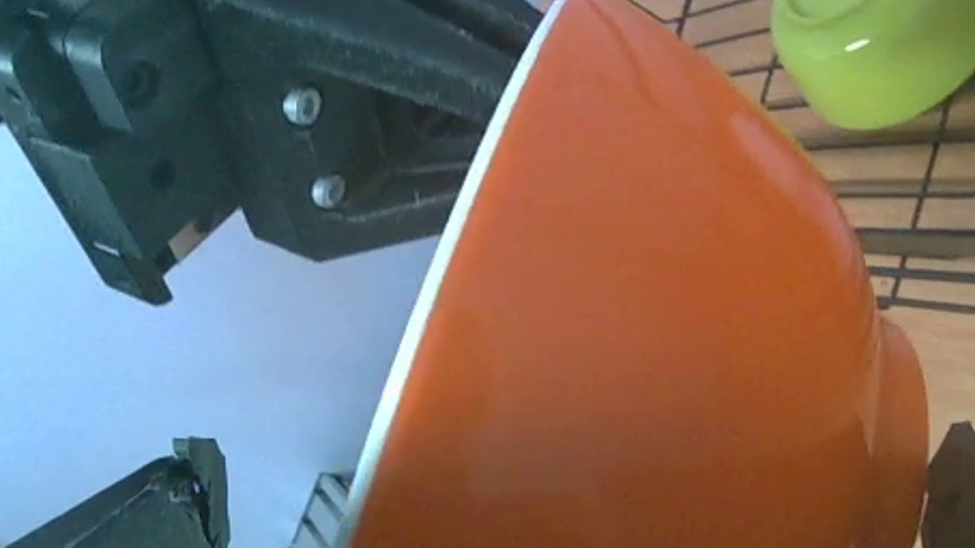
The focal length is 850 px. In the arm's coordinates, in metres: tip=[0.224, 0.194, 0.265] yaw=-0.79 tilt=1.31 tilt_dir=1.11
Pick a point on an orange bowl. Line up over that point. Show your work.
Orange bowl: at (658, 400)
Spot straight below the gripper: below the picture
Gap right in the picture ~ 0.026 m
Gap up in the picture ~ -0.002 m
Picture right, in the arm's axes = (cos(yaw), sin(yaw)) = (cos(-0.79), sin(-0.79)) = (0.704, -0.710)
Picture up, in the arm's axes = (-sin(yaw), cos(yaw)) = (0.710, 0.704)
Move = gap right * picture right + gap up * picture up = 0.026 * (0.704, -0.710) + (-0.002) * (0.710, 0.704) = (0.017, -0.020) m
New position = tip + move = (0.224, 0.194) + (0.017, -0.020) = (0.241, 0.174) m
Distance to move = sqrt(0.017**2 + (-0.020)**2) = 0.026 m
Lined up before moving (within 0.02 m)? 0.026 >= 0.02, so no
